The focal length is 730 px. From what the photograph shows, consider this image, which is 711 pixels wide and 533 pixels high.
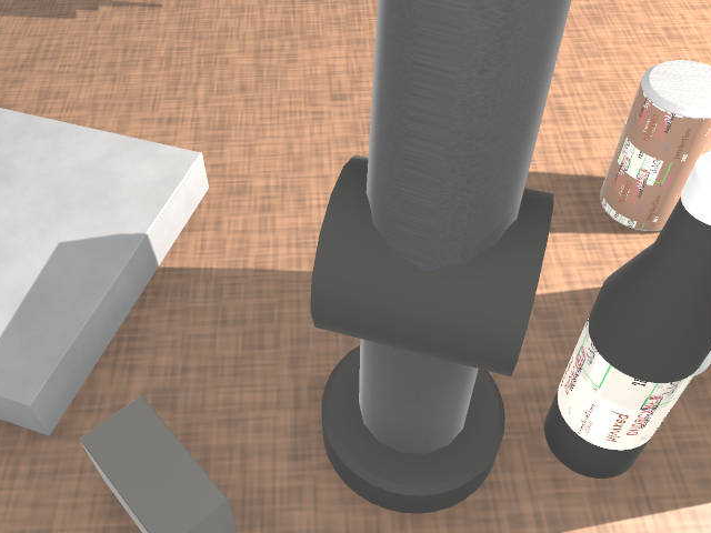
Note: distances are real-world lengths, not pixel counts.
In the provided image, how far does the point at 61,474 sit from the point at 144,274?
16.0 centimetres

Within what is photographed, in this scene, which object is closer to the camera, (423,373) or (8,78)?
(423,373)

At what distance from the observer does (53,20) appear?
2.642ft

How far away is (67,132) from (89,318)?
0.675 ft

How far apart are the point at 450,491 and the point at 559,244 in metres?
0.247

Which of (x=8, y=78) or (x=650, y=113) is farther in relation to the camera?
(x=8, y=78)

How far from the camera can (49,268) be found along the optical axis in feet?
1.704

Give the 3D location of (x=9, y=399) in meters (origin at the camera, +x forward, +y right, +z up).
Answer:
(0.451, -0.218, -0.084)

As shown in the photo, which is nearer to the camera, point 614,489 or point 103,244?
point 614,489

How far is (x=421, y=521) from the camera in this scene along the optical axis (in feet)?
1.466

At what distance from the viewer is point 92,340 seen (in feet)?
1.650

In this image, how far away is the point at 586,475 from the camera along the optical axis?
467mm

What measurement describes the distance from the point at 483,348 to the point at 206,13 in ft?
2.062

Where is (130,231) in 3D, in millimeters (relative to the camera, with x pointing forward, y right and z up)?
(543, -169, 26)

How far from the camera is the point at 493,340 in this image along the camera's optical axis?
0.316 meters

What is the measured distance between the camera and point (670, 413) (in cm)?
49.7

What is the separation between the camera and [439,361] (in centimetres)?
36.0
